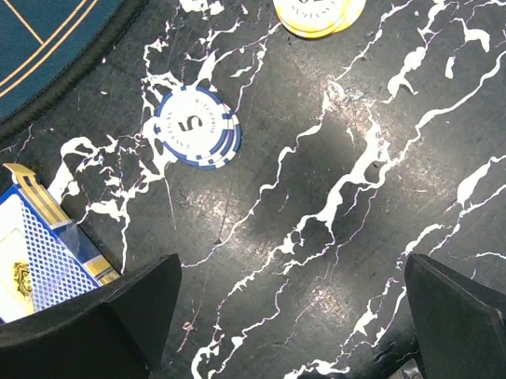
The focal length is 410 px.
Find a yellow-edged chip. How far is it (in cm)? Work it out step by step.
Location: (311, 3)
Edge pixels: (275, 8), (346, 8)
Span in pixels = 346 − 275 = 71 px
Real span ≈ 3.6 cm
Distance from the camera = focal length × real span / span in pixels = 410 × 3.6 / 71 = 20.8 cm
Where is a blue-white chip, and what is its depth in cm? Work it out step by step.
Location: (193, 117)
Edge pixels: (175, 90), (211, 154)
Span in pixels = √((211 − 175)² + (154 − 90)²) = 73 px
Real span ≈ 3.9 cm
Distance from the camera = focal length × real span / span in pixels = 410 × 3.9 / 73 = 21.9 cm
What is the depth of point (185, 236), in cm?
24.1
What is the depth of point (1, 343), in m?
0.068
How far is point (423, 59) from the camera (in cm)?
21.6
